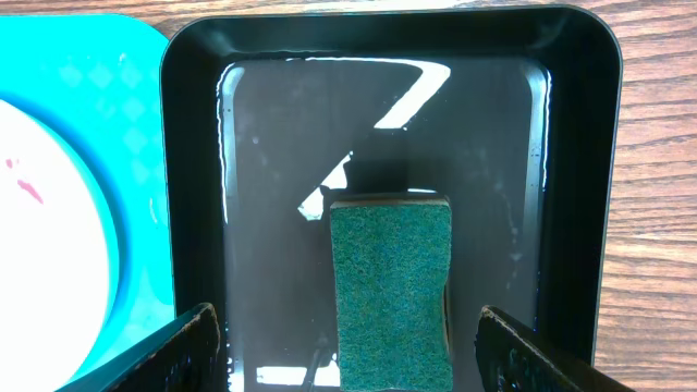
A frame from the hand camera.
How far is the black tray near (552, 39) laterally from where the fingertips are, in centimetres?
right 9.0 cm
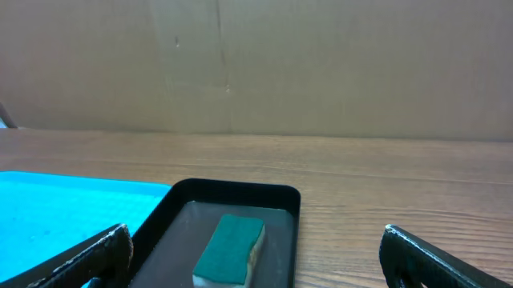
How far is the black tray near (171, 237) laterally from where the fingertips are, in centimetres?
left 11.1 cm
